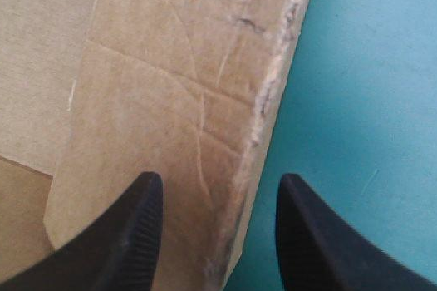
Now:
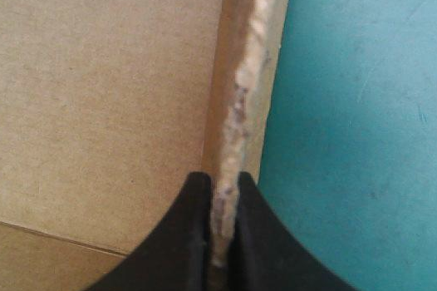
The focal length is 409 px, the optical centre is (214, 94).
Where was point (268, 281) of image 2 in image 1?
on the gripper
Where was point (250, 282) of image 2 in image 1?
on the gripper
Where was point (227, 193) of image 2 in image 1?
moved
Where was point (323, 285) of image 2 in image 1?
on the gripper
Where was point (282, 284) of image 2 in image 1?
on the gripper
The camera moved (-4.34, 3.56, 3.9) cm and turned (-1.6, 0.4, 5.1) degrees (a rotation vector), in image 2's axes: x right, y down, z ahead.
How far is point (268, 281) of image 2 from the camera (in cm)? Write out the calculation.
Same point in image 1: it moves with the camera, so can't triangulate
Estimated depth ≈ 6.8 cm
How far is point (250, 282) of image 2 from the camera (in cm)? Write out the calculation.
Same point in image 1: it moves with the camera, so can't triangulate
Estimated depth ≈ 6.8 cm
